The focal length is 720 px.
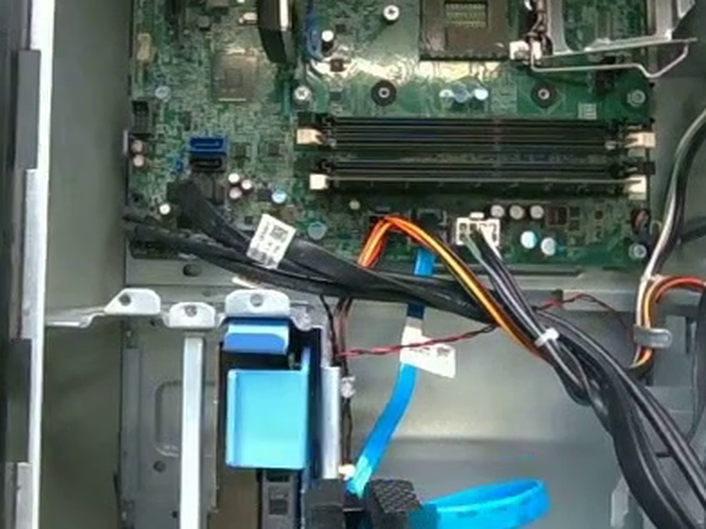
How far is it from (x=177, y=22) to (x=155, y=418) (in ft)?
0.625

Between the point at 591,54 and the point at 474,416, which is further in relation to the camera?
the point at 474,416

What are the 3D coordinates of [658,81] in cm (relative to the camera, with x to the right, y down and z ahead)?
(14.7, -8.8, 35.0)

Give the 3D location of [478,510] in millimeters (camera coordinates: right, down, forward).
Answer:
(29, 57, 169)

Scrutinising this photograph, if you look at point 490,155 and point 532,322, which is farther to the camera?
point 490,155

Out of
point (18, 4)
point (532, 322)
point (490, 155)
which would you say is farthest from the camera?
point (490, 155)

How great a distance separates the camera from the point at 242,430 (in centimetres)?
19.2

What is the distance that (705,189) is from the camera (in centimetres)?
34.7

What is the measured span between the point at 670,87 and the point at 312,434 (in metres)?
0.258

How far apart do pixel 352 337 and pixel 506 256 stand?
83 millimetres

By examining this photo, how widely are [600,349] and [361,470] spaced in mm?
103

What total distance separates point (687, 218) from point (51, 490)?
30.0 cm

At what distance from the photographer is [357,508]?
161 mm

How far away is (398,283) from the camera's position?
272 millimetres

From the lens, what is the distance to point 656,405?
0.872ft

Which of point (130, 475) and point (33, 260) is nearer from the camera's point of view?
point (33, 260)

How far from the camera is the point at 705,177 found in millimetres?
347

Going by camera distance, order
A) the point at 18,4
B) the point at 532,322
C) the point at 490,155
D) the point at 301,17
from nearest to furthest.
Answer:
the point at 18,4 < the point at 532,322 < the point at 301,17 < the point at 490,155

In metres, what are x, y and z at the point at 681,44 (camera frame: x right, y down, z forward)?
(0.142, -0.096, 0.314)

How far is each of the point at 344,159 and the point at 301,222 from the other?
0.116 feet

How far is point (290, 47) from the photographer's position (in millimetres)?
300

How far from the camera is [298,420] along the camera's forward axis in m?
0.193

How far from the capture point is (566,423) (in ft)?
1.163
